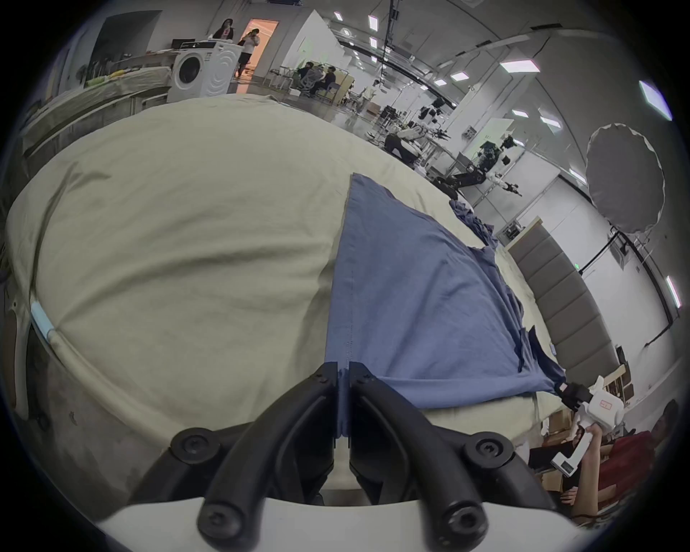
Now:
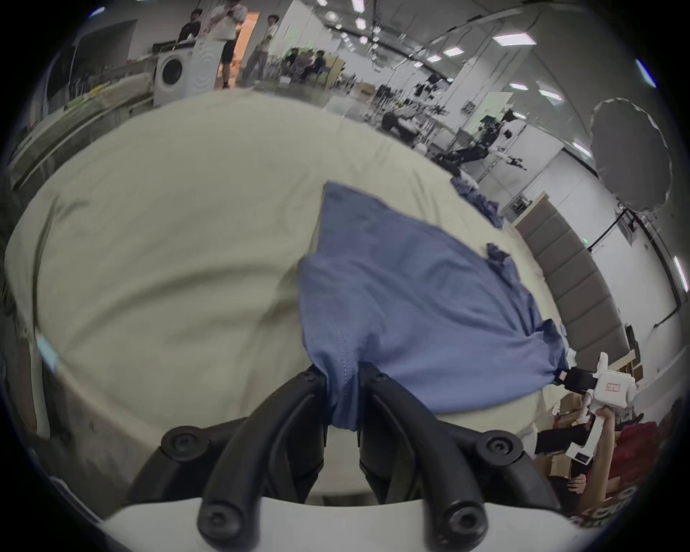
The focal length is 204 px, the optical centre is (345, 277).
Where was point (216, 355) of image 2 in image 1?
[236, 336]
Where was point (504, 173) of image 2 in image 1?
[499, 199]
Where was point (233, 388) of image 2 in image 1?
[252, 372]
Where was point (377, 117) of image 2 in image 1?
[381, 138]
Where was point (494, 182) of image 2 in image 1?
[489, 208]
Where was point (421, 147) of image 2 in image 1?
[421, 169]
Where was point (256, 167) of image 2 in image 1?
[277, 167]
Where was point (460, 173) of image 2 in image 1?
[458, 196]
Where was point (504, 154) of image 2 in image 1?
[500, 180]
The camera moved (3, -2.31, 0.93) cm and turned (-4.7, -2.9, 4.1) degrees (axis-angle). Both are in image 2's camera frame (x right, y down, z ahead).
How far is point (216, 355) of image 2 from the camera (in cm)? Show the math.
In image 1: (236, 336)
Lens distortion: too large to triangulate
Depth ≈ 13.2 cm
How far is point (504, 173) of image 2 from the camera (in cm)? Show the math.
In image 1: (499, 199)
Lens distortion: too large to triangulate
Depth ≈ 233.2 cm
